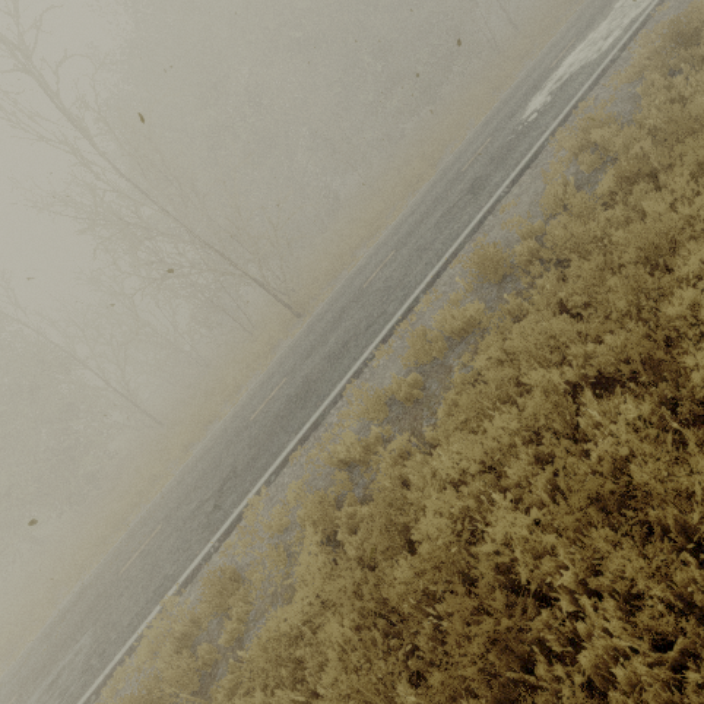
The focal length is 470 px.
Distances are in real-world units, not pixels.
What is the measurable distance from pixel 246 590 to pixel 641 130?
979cm

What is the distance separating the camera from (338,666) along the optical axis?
192 inches

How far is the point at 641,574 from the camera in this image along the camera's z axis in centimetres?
319

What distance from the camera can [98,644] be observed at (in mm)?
10673

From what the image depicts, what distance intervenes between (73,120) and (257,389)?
10809 mm

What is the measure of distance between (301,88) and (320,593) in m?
33.2

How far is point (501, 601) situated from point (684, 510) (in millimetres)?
1554

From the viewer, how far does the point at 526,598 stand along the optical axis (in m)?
4.02

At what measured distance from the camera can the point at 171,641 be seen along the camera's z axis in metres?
7.74

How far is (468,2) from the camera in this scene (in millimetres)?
26845

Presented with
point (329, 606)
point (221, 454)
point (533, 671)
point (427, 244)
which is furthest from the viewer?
point (221, 454)

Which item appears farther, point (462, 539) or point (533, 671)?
point (462, 539)

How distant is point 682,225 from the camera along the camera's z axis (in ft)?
17.2

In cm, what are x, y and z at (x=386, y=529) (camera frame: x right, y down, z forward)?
(43, 206, 555)

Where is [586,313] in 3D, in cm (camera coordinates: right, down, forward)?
(270, -45, 513)

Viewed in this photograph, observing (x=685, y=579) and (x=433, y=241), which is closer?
(x=685, y=579)

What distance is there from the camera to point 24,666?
46.1 ft

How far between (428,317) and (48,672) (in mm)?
12069

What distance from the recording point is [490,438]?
514 cm

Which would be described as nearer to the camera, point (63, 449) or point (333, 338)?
point (333, 338)

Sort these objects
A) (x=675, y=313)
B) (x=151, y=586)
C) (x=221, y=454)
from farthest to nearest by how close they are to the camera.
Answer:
(x=221, y=454) → (x=151, y=586) → (x=675, y=313)

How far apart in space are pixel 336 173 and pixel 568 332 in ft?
114
